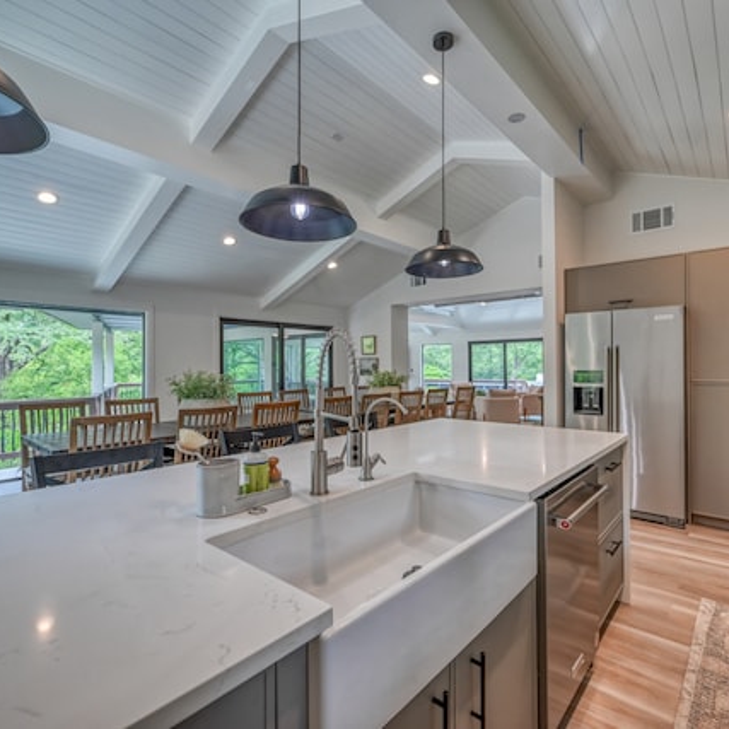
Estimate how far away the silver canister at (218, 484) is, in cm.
114.9
